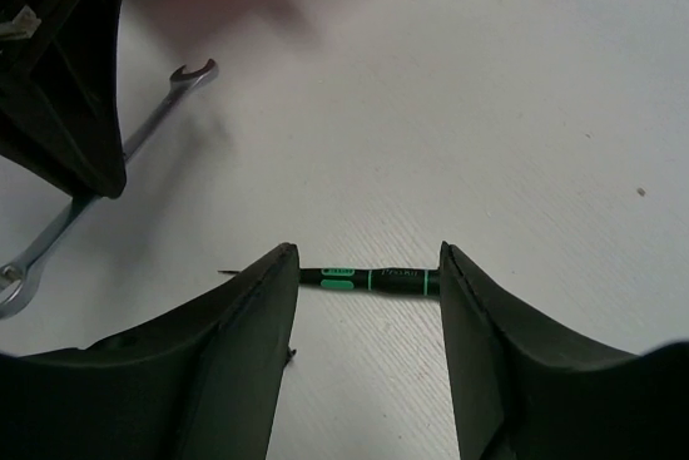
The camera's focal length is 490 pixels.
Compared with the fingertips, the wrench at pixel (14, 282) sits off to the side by 0.151 m to the left.
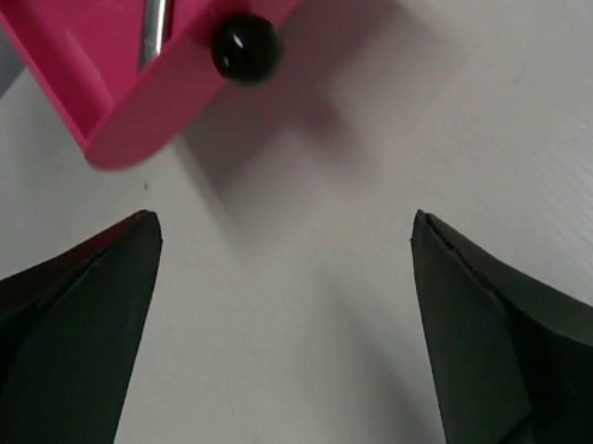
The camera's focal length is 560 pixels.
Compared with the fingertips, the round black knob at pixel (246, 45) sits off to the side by 0.020 m to the left.
